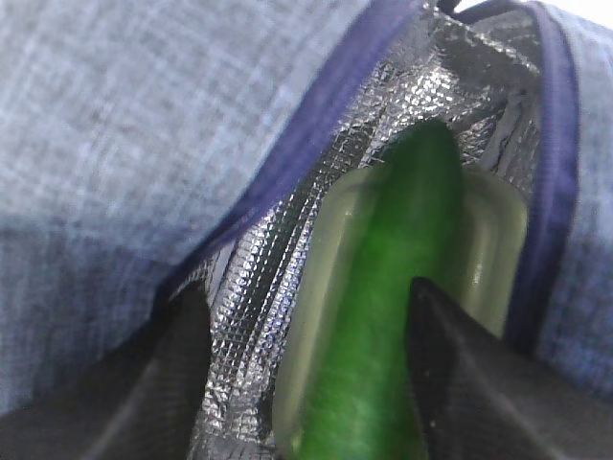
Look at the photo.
* **proximity winner point (183, 340) vs point (536, 416):** point (536, 416)
* **point (169, 318) camera distance (m):** 0.095
* **point (447, 379) camera distance (m):** 0.082
